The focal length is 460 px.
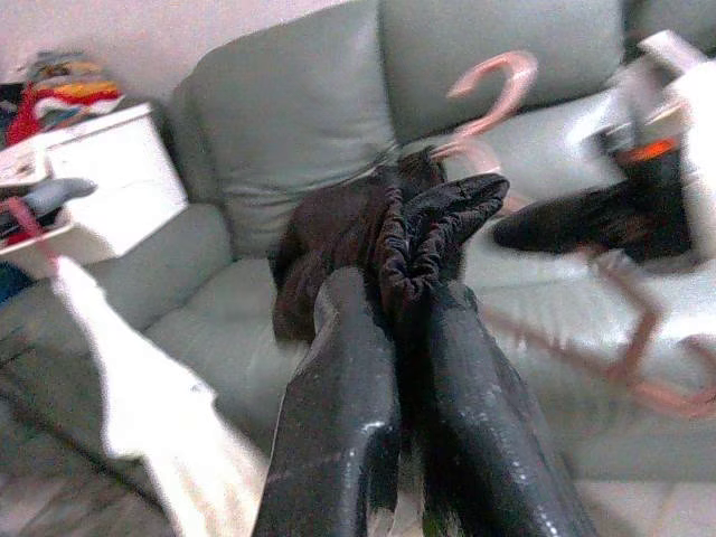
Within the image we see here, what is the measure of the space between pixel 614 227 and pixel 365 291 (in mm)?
202

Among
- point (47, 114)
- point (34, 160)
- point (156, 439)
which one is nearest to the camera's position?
point (156, 439)

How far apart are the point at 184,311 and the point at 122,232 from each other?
225 millimetres

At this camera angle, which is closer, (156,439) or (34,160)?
(156,439)

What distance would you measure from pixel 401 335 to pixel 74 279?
0.553m

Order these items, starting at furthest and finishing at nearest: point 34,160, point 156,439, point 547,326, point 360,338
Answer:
point 34,160, point 547,326, point 156,439, point 360,338

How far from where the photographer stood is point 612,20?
2.992 ft

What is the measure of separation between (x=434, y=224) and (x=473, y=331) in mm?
28

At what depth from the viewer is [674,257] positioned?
21.4 cm

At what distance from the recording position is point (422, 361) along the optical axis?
0.224 feet

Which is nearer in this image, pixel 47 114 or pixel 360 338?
pixel 360 338

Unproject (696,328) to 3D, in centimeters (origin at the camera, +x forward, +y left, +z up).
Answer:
(59.1, -44.8, -8.0)

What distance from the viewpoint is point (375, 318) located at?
0.233 ft

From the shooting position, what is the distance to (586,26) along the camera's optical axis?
926 mm

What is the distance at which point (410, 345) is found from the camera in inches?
2.82

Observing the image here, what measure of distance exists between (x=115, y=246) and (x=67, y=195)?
0.504 metres

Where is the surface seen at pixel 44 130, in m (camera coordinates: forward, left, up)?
(1.256, 0.874, 0.384)

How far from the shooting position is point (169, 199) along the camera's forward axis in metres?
1.143

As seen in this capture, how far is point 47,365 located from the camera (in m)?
0.901

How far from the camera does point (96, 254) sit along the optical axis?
967mm

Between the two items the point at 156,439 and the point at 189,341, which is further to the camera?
the point at 189,341

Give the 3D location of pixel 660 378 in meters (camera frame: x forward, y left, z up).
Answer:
(0.596, -0.404, -0.148)

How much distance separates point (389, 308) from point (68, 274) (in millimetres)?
554
